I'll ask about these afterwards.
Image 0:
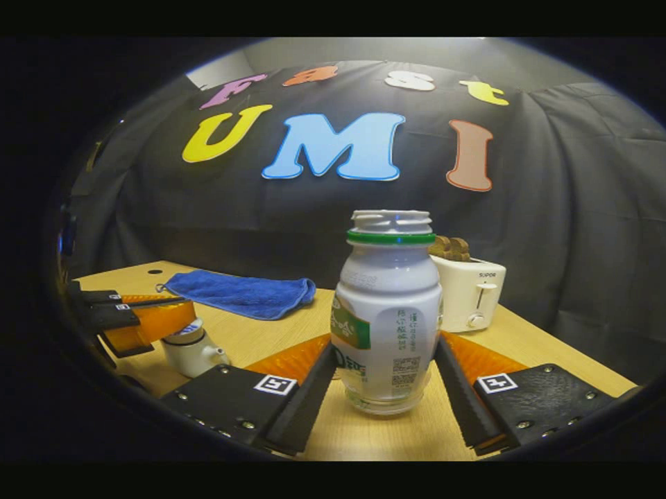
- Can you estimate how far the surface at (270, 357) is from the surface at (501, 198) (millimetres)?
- 664 millimetres or so.
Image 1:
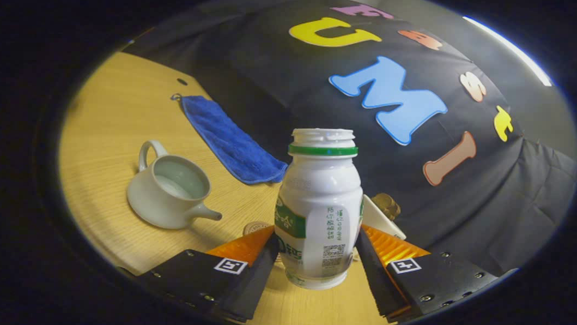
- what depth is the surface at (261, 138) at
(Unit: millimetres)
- About 527 millimetres from the camera.
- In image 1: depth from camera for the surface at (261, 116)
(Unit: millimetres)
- 518 millimetres from the camera.
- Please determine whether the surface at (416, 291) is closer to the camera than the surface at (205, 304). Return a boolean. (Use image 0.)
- True
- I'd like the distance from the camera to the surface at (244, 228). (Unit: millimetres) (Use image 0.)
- About 569 millimetres from the camera.
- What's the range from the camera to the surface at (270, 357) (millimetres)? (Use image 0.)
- Close to 99 millimetres.
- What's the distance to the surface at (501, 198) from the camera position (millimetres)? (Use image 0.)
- Depth: 438 millimetres.
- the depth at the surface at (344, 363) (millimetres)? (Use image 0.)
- 108 millimetres or so.
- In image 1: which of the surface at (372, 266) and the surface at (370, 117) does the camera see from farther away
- The farther one is the surface at (370, 117).
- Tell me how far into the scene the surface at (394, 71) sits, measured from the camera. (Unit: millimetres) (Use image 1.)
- It's 402 millimetres away.
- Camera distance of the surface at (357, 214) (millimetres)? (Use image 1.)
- Around 96 millimetres.
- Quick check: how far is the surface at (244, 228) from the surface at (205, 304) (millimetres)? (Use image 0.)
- Roughly 288 millimetres.
